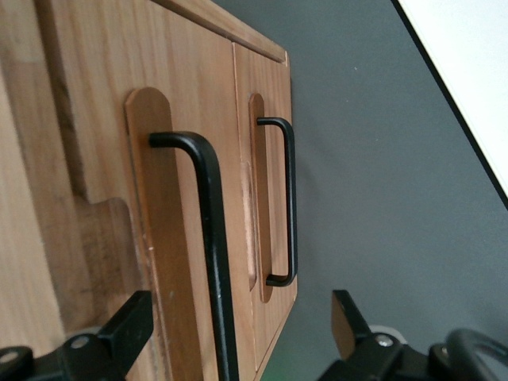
Query: How far are the pincers' tips from the bottom drawer seen at x=262, y=88?
Result: approx. 21.1 cm
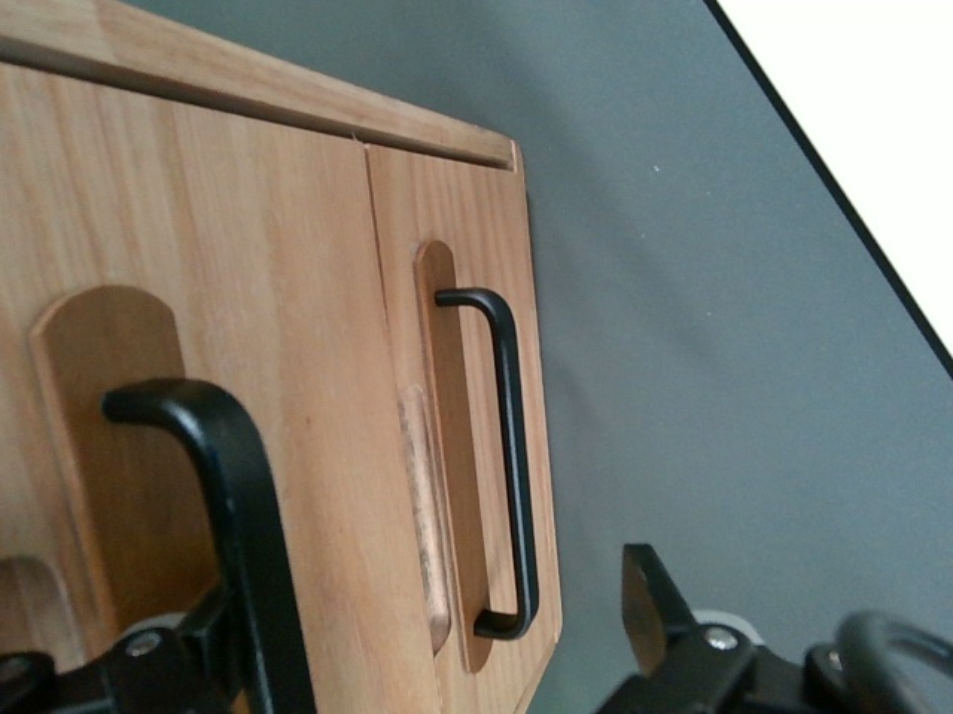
Query: How far are the pincers' tips from the bottom drawer seen at x=447, y=223?
Result: approx. 16.3 cm
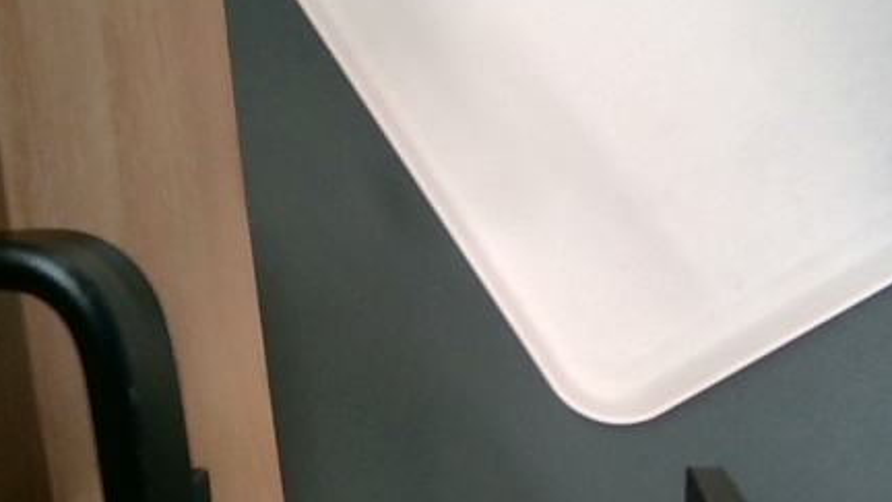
Query: How far are the pincers' tips from the black bar handle seen at x=102, y=331?
Result: approx. 7.3 cm
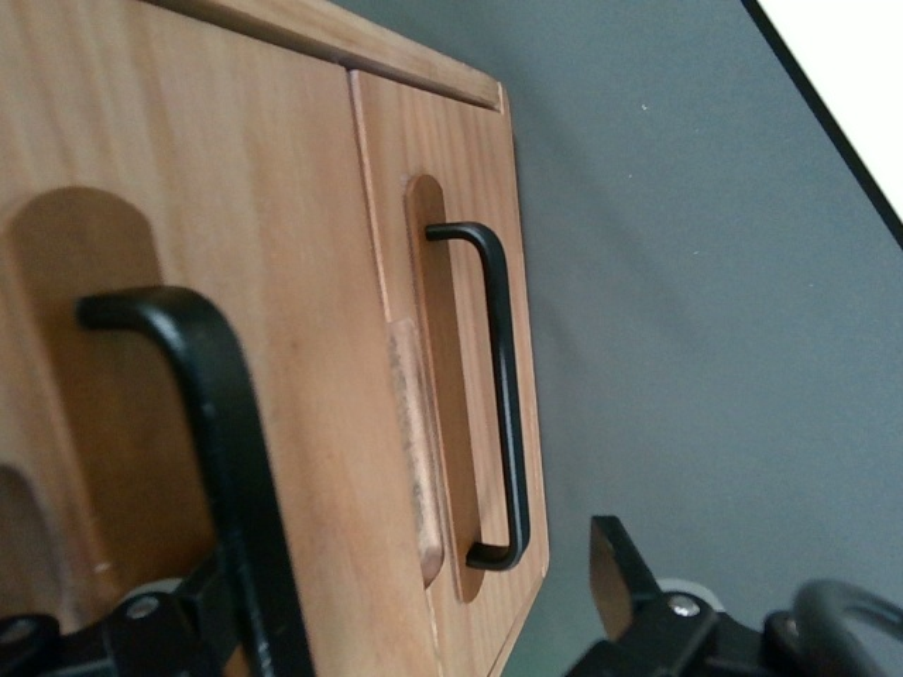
Query: How far are the pincers' tips from the matching bottom drawer seen at x=452, y=168?
Result: approx. 18.0 cm
